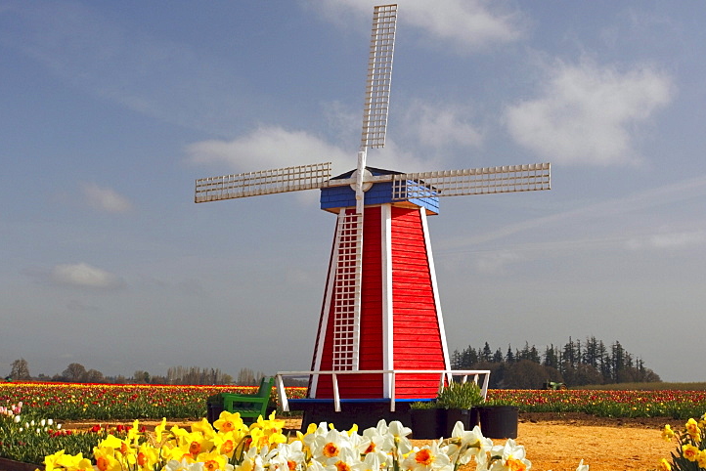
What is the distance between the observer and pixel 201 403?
22106 mm

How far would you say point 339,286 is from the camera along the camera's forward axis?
17.2 meters

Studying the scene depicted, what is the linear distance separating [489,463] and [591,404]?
827 inches

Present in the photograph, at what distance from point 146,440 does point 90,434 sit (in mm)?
7001

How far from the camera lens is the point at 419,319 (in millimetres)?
17069

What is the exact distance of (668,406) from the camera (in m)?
21.2

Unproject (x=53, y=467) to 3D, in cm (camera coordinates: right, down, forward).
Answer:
(-120, 93, 317)

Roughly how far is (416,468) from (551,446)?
1246 centimetres

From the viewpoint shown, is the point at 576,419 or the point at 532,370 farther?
the point at 532,370

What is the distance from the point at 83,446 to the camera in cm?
985

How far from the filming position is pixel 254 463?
109 inches

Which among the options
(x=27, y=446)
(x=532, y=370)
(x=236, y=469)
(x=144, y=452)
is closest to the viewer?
(x=236, y=469)

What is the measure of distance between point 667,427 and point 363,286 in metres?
11.7

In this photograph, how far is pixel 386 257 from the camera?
1680 centimetres

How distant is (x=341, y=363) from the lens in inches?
659

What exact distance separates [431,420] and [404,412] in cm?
60

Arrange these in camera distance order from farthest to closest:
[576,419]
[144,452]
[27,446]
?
[576,419], [27,446], [144,452]

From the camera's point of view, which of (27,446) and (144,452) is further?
(27,446)

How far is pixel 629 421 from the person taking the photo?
2097cm

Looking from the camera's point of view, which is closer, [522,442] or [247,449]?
[247,449]

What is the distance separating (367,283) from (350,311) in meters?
0.72

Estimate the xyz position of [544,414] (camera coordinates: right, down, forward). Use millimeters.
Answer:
(5725, 5380, 22698)

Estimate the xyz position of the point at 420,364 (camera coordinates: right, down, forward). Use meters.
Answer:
(1.51, 2.86, 16.88)
